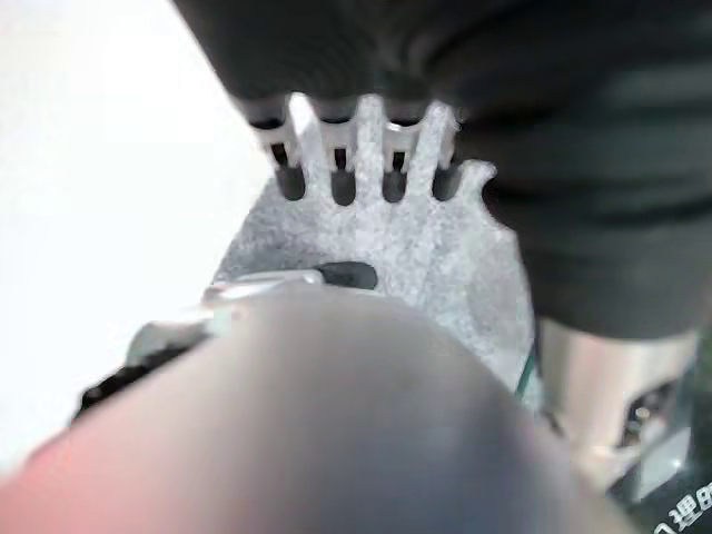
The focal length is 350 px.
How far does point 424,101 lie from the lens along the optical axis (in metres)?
0.132

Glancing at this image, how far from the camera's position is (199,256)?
2.127ft

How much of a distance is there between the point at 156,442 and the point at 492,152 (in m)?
0.122

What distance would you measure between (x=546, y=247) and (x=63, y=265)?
2.601ft

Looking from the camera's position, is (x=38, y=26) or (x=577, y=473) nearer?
(x=577, y=473)

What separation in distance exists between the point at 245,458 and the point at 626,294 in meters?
0.104

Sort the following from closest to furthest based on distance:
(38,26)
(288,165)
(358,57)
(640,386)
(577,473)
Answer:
1. (358,57)
2. (640,386)
3. (577,473)
4. (288,165)
5. (38,26)

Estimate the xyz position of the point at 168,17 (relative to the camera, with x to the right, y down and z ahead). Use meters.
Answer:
(-0.345, -0.477, 0.621)

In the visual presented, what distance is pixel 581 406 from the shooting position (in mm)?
122

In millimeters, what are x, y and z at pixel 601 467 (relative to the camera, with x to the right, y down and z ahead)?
(97, 74, 145)

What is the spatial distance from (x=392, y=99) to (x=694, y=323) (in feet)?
0.358

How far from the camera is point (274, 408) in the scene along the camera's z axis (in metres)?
0.126

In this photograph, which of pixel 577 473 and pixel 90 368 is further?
pixel 90 368

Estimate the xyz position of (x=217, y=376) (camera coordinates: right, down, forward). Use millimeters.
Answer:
(-60, 37, 143)

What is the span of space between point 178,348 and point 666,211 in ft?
0.650

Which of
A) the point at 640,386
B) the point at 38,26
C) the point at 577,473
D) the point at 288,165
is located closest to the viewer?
the point at 640,386

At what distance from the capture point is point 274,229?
0.654m

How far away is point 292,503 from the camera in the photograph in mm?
92

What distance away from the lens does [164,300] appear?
2.116 feet

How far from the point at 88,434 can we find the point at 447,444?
116mm

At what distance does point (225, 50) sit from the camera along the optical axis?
4.16 inches

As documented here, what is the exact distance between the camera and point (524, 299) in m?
0.725

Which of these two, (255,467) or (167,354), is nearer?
(255,467)
